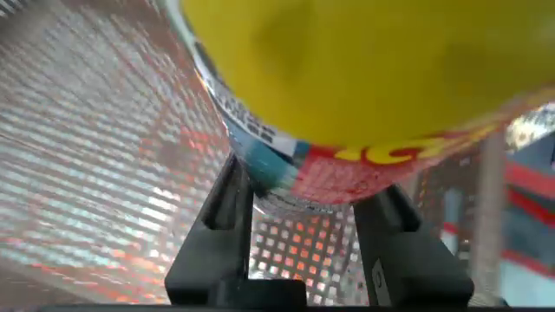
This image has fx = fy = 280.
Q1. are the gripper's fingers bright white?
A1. no, the gripper's fingers are black.

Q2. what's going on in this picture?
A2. a gripper is holding a can with a yellow top and a colourful label over a mesh basket, with blurry red and blue-grey shapes off to the right.

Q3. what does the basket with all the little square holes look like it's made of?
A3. metal mesh

Q4. What's the length of the vector from the spot at <152, 230> to the spot at <157, 50> (cm)? Number only.
A4. 19.7

